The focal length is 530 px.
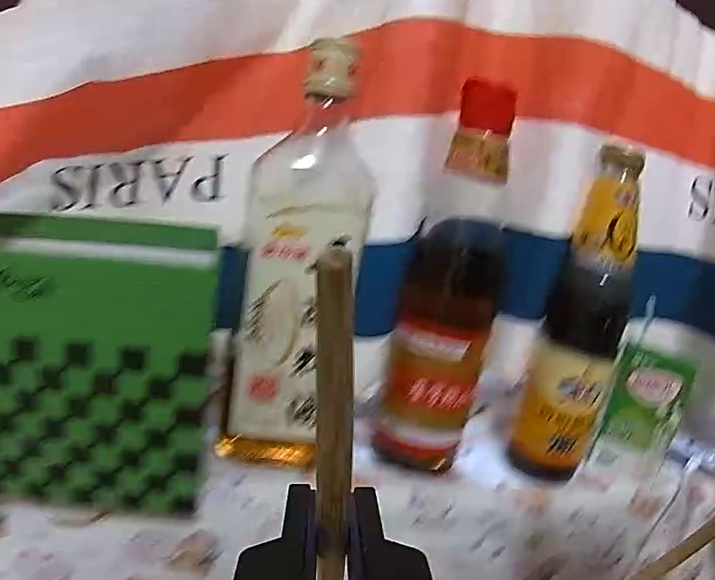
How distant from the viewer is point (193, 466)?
23.8 cm

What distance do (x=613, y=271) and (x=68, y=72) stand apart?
13.90 inches

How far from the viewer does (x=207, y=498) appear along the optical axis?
26.7cm

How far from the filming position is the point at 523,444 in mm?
358

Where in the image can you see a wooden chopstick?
(334, 394)

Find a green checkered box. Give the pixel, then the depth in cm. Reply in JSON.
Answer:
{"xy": [53, 359], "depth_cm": 20.8}

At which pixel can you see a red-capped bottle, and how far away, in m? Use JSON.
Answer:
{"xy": [448, 325], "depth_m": 0.315}

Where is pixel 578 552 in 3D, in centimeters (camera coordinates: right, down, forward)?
(17.8, 19.8, 34.9)

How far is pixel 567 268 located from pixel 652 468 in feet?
0.614

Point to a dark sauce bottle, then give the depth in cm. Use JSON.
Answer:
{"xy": [581, 334], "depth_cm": 33.0}

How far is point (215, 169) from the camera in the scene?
0.347m

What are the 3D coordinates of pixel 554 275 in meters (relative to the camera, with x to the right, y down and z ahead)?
(0.137, -0.013, 0.350)

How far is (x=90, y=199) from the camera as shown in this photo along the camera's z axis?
0.327m

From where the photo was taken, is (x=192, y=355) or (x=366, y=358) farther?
(x=366, y=358)

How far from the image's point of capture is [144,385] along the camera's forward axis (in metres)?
0.222

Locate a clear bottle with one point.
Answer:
(302,325)

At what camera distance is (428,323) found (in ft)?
1.042

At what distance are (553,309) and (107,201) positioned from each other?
1.033ft

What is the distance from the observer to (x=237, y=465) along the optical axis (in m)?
0.296

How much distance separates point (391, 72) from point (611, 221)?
6.70 inches

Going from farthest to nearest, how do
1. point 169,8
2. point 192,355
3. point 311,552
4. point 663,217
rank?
1. point 663,217
2. point 169,8
3. point 192,355
4. point 311,552

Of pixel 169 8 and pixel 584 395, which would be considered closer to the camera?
pixel 169 8

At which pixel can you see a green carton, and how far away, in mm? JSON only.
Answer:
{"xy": [645, 411], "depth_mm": 370}
